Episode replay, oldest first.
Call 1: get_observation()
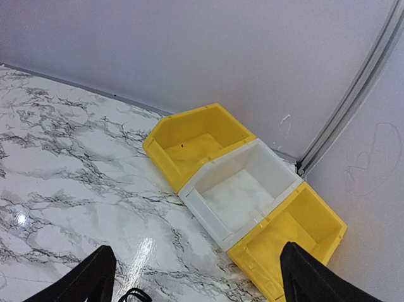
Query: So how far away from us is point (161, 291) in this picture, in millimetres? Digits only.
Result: 256
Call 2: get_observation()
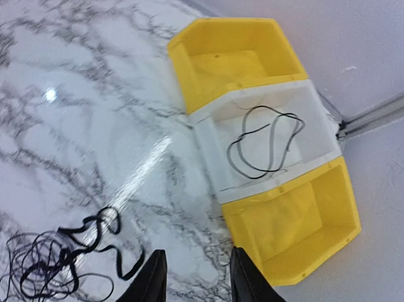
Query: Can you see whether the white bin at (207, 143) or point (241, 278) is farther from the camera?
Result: white bin at (207, 143)
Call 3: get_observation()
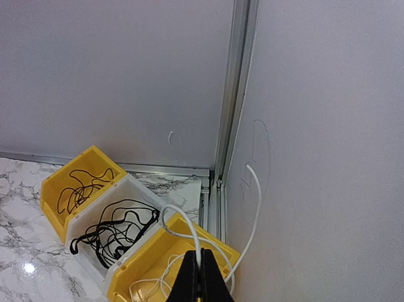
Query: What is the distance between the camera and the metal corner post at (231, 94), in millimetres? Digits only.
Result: 355
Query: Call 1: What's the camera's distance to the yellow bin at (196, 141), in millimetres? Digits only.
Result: 475
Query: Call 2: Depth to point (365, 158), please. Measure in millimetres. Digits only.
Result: 331
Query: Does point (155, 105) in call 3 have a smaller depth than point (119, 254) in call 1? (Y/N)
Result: N
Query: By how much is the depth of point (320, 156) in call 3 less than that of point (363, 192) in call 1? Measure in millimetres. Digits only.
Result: 187
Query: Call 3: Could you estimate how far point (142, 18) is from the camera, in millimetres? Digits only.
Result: 282
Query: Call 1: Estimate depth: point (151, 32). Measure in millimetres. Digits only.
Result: 415
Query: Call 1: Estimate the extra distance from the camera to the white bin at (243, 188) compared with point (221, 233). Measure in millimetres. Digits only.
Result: 114
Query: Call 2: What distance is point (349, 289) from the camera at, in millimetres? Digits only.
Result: 197
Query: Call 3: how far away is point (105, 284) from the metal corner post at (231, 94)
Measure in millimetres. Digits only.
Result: 364
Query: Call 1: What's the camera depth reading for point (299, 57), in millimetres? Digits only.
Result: 378
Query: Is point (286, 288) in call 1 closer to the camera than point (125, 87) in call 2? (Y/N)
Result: Y
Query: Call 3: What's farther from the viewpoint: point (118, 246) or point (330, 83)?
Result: point (118, 246)
